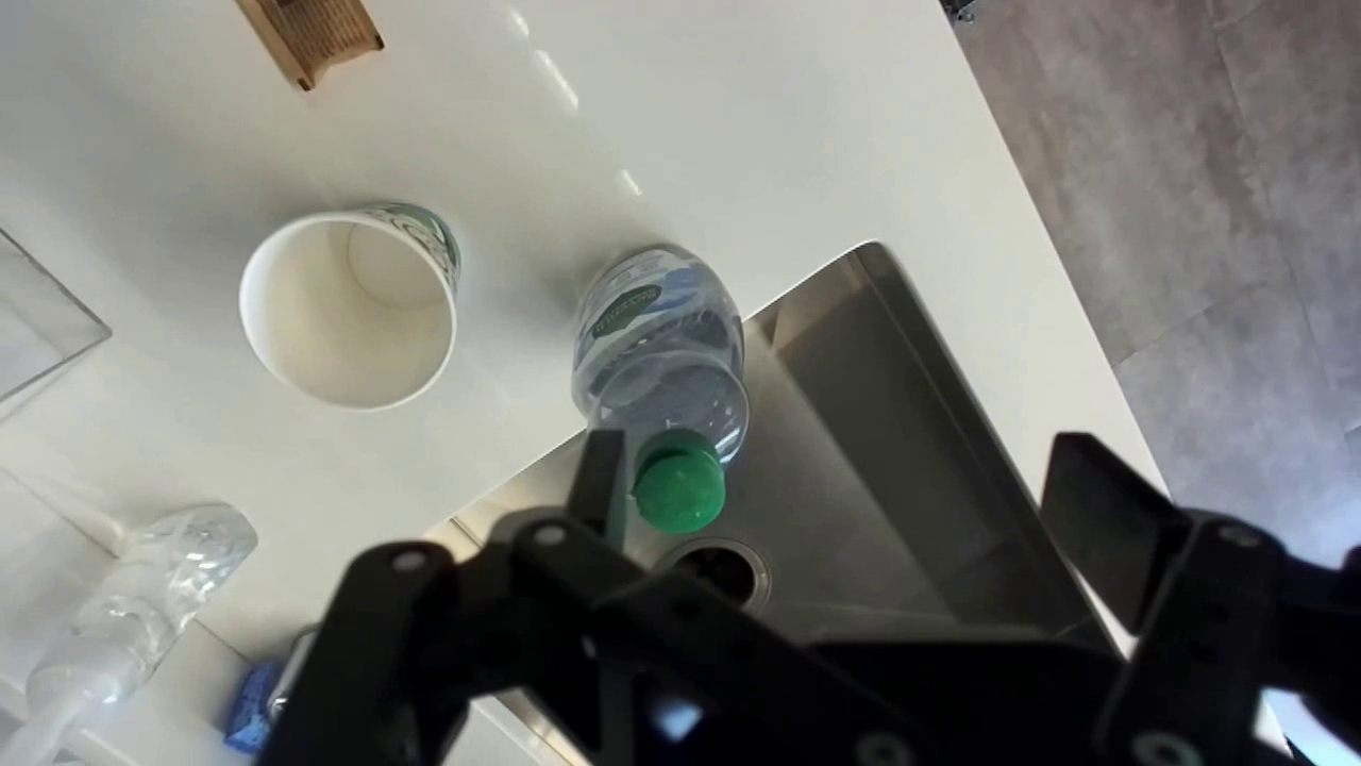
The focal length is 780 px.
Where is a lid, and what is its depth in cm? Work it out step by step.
Position in the image: (678, 490)
Edges: (678, 430), (678, 533)
Size in pixels = 533 - 430 = 103 px
Real size ≈ 3.4 cm
Distance from the camera = focal length · real size / size in pixels = 780 · 3.4 / 103 = 25.7 cm
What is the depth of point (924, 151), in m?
0.45
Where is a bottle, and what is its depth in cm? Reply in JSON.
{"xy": [658, 309], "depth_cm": 34.4}
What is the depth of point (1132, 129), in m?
1.33
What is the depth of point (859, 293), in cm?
66.1
